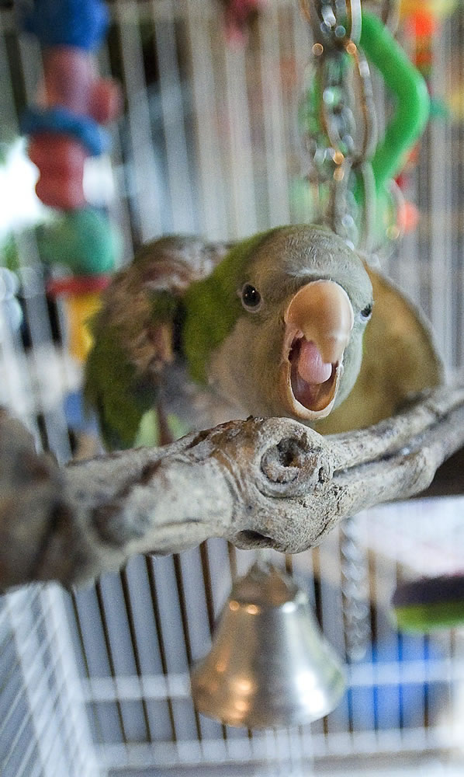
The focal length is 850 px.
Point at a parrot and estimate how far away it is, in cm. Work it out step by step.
Position in the image: (230, 333)
Endpoints: (87, 371), (388, 299)
Apparent span = sqrt((388 - 87)**2 + (371 - 299)**2) = 309 px
Physical span ~ 8.8 cm
Distance from the camera = focal length * physical span / apparent span = 850 * 8.8 / 309 = 24.2 cm
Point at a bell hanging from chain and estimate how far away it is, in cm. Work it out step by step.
Position in the image: (268, 657)
Endpoints: (264, 727), (271, 564)
Apparent span = sqrt((271 - 264)**2 + (727 - 564)**2) = 163 px
Physical span ~ 5.9 cm
Distance from the camera = focal length * physical span / apparent span = 850 * 5.9 / 163 = 30.8 cm
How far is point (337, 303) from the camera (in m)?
0.20
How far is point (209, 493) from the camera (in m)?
0.16
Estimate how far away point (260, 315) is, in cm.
22.5
